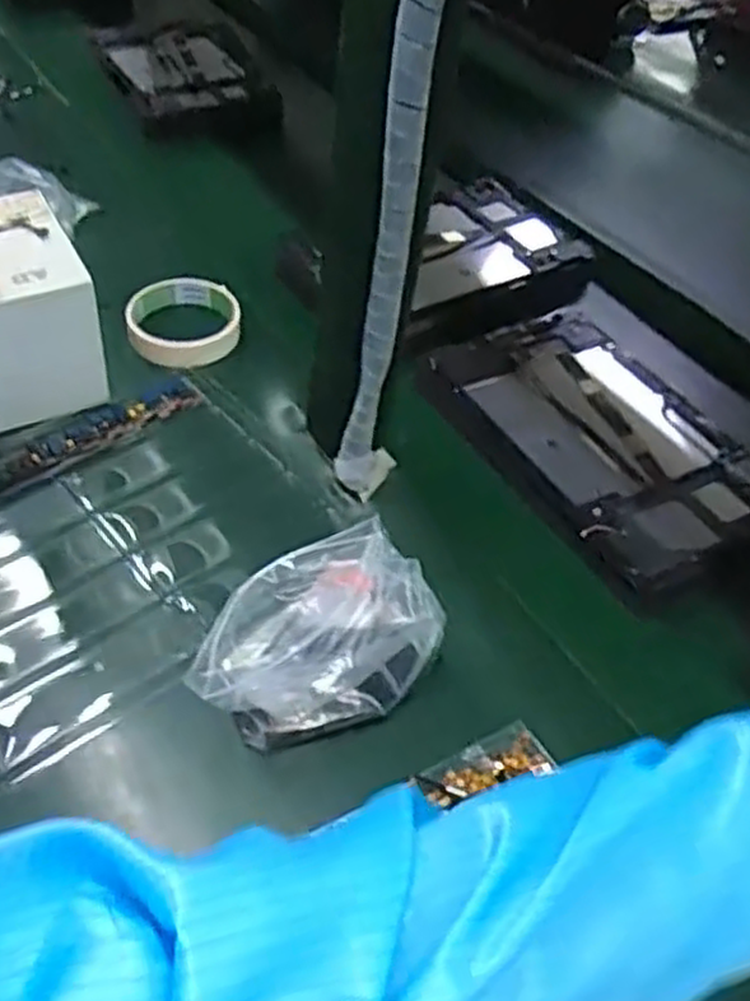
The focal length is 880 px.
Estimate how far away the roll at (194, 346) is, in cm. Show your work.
Opposite edges: (124, 323), (241, 323)
True size ≈ 9.2 cm
Apparent size = 241 - 124 = 117 px
Distance = focal length × true size / apparent size = 880 × 9.2 / 117 = 69.2 cm
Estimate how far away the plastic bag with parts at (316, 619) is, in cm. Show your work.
Opposite edges: (190, 690), (423, 573)
True size ≈ 14.0 cm
Apparent size = √((423 - 190)² + (690 - 573)²) = 261 px
Distance = focal length × true size / apparent size = 880 × 14.0 / 261 = 47.2 cm
